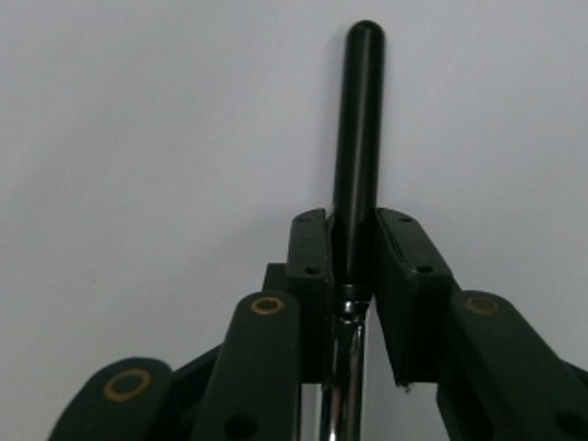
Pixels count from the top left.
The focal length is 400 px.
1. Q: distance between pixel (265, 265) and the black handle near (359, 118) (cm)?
4.8
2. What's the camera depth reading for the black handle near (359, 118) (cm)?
9.4
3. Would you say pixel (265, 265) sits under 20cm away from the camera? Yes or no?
Yes.
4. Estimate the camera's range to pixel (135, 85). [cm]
12.1
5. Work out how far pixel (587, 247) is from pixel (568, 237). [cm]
0.6
